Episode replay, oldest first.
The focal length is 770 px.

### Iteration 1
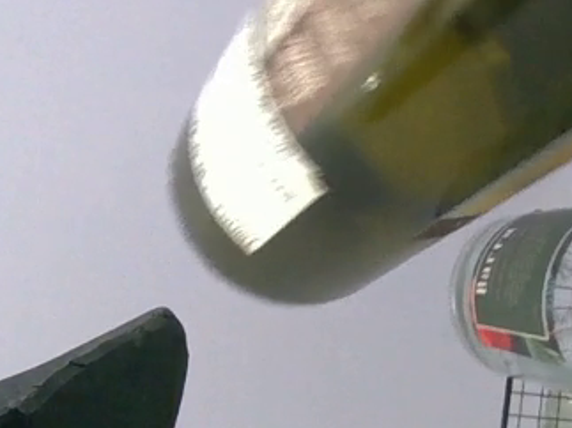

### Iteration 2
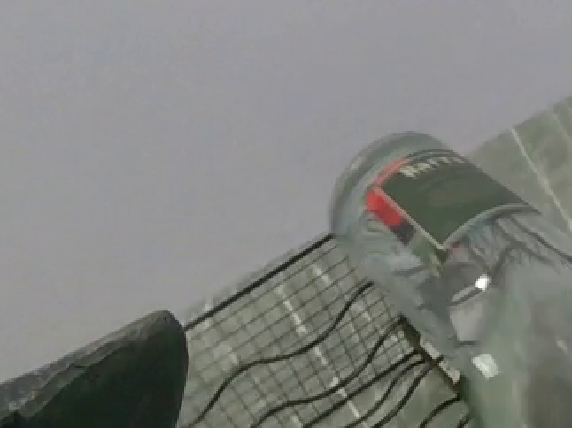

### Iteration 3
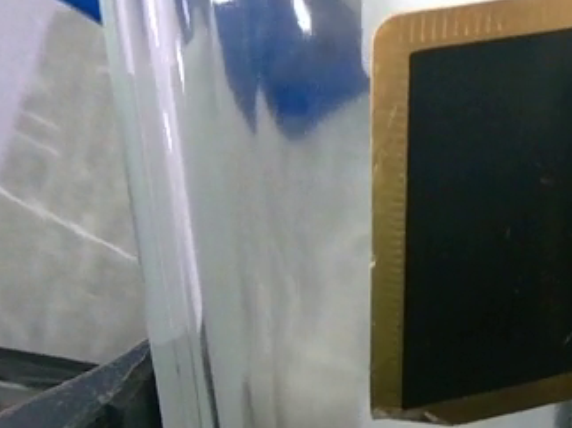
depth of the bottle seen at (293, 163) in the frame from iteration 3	84 mm
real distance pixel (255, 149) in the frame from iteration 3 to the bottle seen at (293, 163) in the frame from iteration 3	4 mm
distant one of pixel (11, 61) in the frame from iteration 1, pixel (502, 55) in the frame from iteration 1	pixel (11, 61) in the frame from iteration 1
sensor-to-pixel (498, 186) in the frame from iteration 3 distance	81 mm
